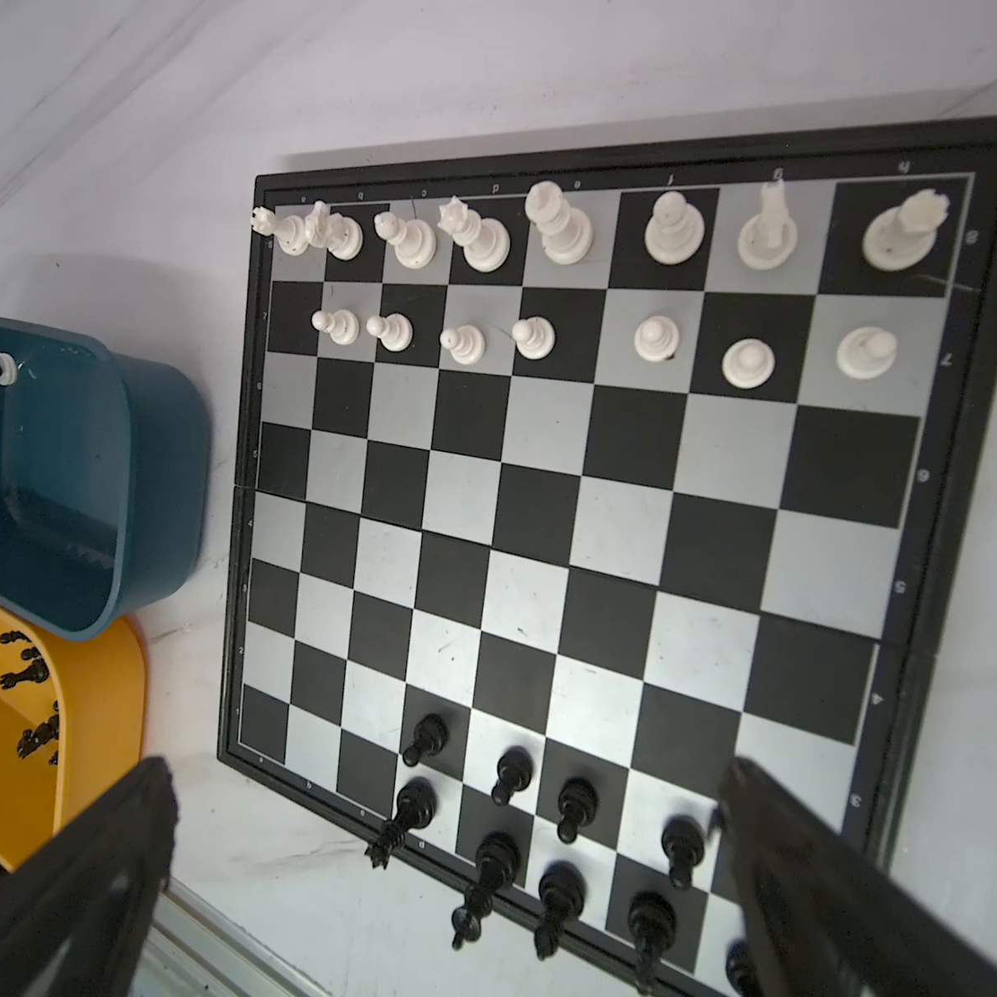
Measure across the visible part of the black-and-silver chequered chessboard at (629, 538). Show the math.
Actual size ≈ 31.6 cm
Edges: (234, 511), (954, 561)
Size in the image = √((954 − 234)² + (561 − 511)²) = 722 px
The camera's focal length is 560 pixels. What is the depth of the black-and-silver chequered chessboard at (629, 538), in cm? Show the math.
Distance = focal length × actual size / size in the image = 560 × 31.6 / 722 = 24.5 cm
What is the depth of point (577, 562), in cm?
23.4
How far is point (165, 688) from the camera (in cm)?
38.8
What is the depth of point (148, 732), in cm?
40.0
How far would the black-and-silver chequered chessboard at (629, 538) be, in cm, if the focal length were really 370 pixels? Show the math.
Distance = focal length × actual size / size in the image = 370 × 31.6 / 722 = 16.2 cm
